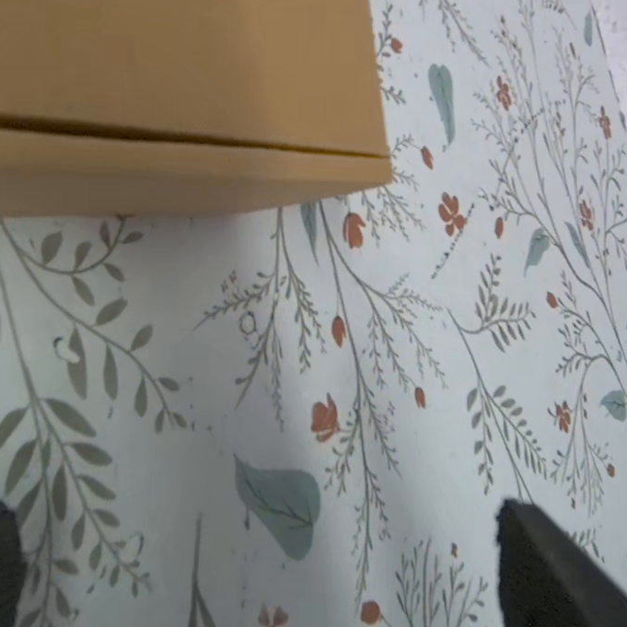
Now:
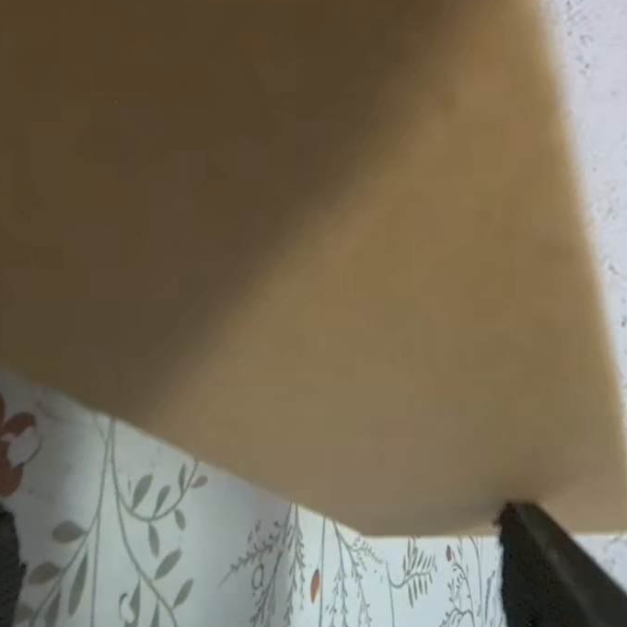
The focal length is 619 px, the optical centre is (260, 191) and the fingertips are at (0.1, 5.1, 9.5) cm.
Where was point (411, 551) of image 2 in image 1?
[486, 298]
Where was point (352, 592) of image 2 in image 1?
[403, 335]
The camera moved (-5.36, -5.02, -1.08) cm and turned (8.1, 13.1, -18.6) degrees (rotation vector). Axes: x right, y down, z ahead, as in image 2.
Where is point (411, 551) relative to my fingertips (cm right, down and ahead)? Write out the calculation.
Match in image 1: (486, 298)
Lens distortion: small
With the camera's turn undone = (486, 298) rotated by (-8.1, -13.1, 18.6) degrees = (285, 427)
Disparity in x = 285 - 411 = -126 px
Pixels from centre = 285 - 260 = 25 px
Depth = (focal length × move right - pixels from centre × move ahead) / disparity = (619 × (-5.36) - 25 × (-1.08)) / (-126) = (-3317.84 - (-27)) / (-126) = -3290.84 / (-126) = 26.1 cm
Right of the camera ≈ 6.4 cm
Down from the camera ≈ 14.2 cm
From the fingertips = (right, down, depth) - fingertips = (6.4, 14.2, 26.1) - (0.1, 5.1, 9.5) = (6.3, 9.1, 16.6) cm
Between the fingers? no
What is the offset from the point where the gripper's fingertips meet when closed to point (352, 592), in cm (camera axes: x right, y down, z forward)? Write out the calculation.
Match in image 1: (403, 335)
Lens distortion: small
With the camera's turn undone = (403, 335) rotated by (-8.1, -13.1, 18.6) degrees = (196, 443)
Disparity in x = 196 - 352 = -156 px
Pixels from centre = 196 - 260 = -64 px
Depth = (focal length × move right - pixels from centre × move ahead) / disparity = (619 × (-5.36) - (-64) × (-1.08)) / (-156) = (-3317.84 - 69.12) / (-156) = -3386.96 / (-156) = 21.7 cm
Right of the camera ≈ 3.2 cm
Down from the camera ≈ 13.2 cm
From the fingertips = (right, down, depth) - fingertips = (3.2, 13.2, 21.7) - (0.1, 5.1, 9.5) = (3.1, 8.1, 12.2) cm
Between the fingers? no
